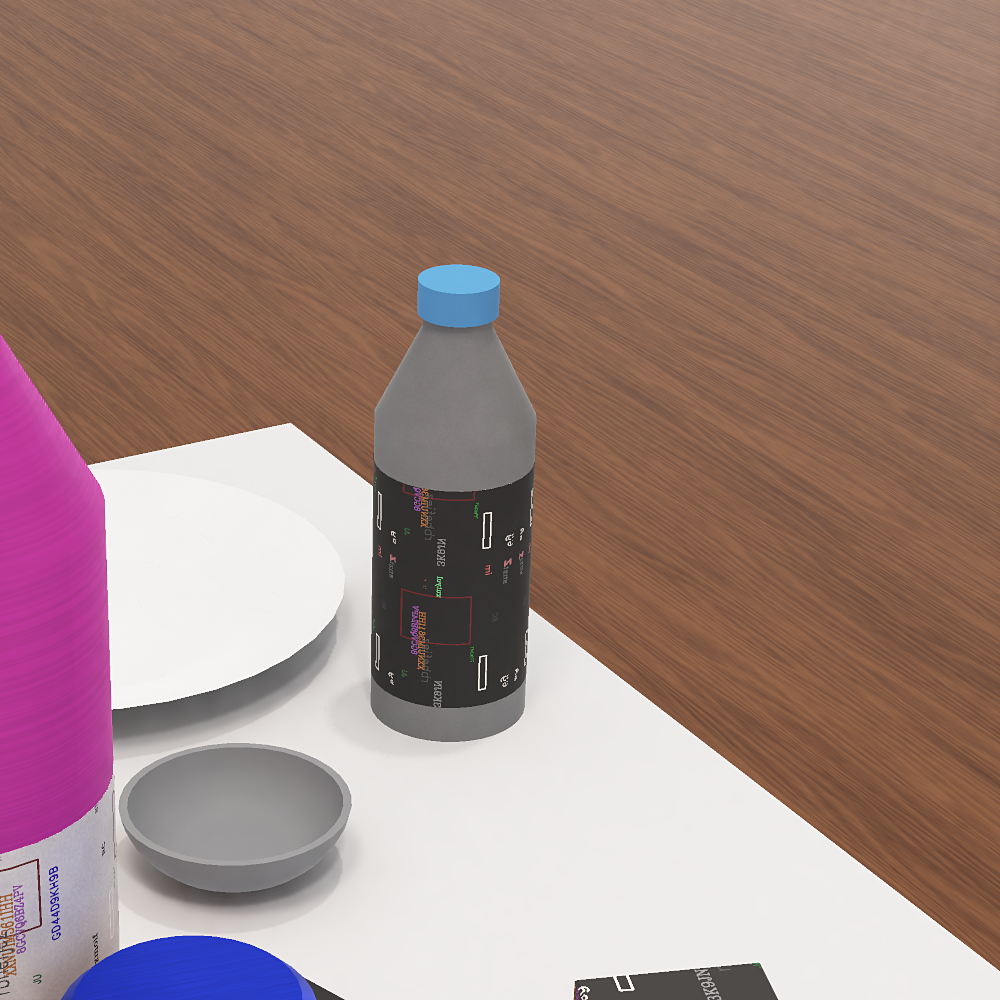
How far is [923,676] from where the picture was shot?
2.86 metres

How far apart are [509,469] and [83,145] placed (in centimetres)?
343.3

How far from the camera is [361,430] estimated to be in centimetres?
337.9

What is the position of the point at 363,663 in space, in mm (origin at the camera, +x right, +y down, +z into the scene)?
(-55, 66, 1110)

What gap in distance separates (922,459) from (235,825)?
8.025ft

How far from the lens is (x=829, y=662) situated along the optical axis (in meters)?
2.88

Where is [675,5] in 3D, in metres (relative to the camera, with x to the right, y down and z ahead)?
(0.331, -0.933, 5.205)

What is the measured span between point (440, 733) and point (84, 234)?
9.889ft

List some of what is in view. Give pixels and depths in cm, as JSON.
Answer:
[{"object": "bottle", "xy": [452, 521], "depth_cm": 101.6}]

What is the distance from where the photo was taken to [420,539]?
1.02 m

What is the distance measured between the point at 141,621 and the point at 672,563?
197.8 centimetres

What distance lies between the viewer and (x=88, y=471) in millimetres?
701

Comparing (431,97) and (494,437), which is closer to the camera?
(494,437)

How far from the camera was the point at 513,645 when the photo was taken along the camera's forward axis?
3.452 ft

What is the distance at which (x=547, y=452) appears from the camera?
10.950 feet

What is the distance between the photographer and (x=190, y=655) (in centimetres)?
110.3

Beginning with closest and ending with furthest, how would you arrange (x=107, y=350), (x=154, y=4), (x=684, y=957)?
1. (x=684, y=957)
2. (x=107, y=350)
3. (x=154, y=4)

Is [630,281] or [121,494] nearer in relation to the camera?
[121,494]
